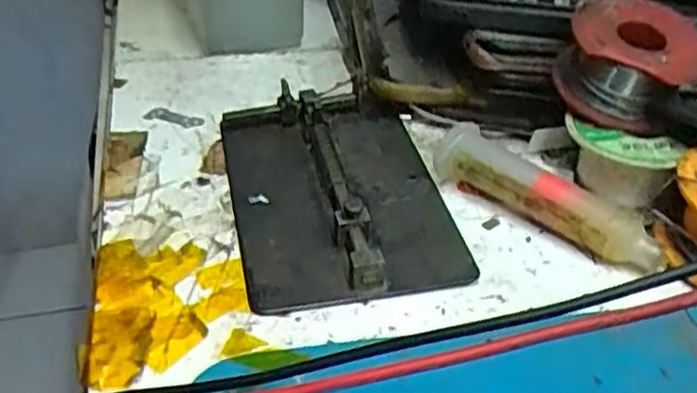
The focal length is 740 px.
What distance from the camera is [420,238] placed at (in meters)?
0.275

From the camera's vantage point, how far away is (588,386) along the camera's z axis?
22.2 centimetres

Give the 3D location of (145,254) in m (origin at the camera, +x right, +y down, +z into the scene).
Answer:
(-0.072, 0.020, 0.263)

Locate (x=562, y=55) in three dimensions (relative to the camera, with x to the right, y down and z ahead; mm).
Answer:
(86, -57, 300)

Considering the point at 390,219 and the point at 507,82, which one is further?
the point at 507,82

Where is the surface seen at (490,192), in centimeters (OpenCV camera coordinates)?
(5.4, -0.2, 28.4)

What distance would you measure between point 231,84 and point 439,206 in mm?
137

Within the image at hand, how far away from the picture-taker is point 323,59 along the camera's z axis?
378mm

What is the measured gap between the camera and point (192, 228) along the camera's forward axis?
27.6 centimetres

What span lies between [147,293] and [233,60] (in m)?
0.166

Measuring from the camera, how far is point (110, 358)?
0.748 ft

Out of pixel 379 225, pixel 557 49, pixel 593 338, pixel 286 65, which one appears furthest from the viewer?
pixel 286 65

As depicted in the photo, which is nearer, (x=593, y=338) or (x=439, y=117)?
(x=593, y=338)

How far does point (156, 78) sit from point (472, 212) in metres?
0.182

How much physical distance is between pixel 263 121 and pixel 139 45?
0.415 ft

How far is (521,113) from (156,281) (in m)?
0.168

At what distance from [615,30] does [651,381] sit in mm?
131

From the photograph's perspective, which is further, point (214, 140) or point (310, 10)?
point (310, 10)

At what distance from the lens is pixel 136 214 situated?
281mm

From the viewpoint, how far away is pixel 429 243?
0.887 feet

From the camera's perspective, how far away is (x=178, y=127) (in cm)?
33.0

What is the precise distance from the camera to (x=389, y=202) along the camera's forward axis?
286 millimetres

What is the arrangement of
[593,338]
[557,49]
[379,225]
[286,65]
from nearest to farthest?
[593,338] < [379,225] < [557,49] < [286,65]
